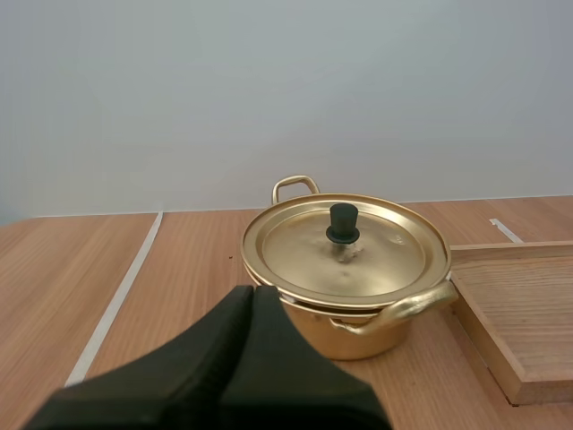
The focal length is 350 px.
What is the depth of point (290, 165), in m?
0.475
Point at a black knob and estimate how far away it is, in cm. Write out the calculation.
Location: (343, 232)
Edges: (342, 203), (342, 244)
Size in the image = 244 - 203 = 41 px
True size ≈ 3.3 cm
Depth = focal length · true size / size in the image = 350 · 3.3 / 41 = 28.2 cm
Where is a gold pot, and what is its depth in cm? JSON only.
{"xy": [356, 266], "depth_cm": 25.9}
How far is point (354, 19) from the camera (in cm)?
39.1
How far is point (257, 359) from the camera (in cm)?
6.8
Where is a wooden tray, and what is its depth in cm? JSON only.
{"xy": [514, 306], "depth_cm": 31.0}
